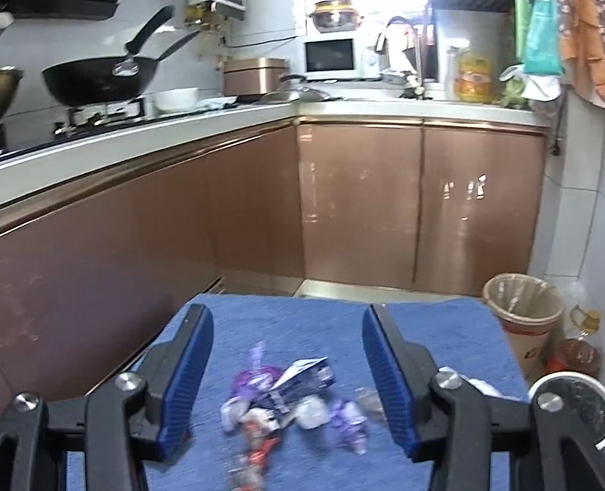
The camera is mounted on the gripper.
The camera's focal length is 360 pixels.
Relative to the camera, the spot at pixel (140,138) sits at a depth of 21 inches.
The distance between the camera and the spot at pixel (580,220) comes out to 35 inches.
For the spot at pixel (111,335) versus the spot at pixel (258,155), closer to the camera is the spot at pixel (111,335).
Comparing the spot at pixel (47,407) and the spot at pixel (372,125), the smaller distance from the camera belongs to the spot at pixel (47,407).
The spot at pixel (348,360) is at a depth of 21 inches.
The direct distance between the spot at pixel (111,335) and the spot at pixel (47,407) works out to 22 inches.
The vector from the spot at pixel (372,125) to the spot at pixel (258,155) has a length of 17 inches.
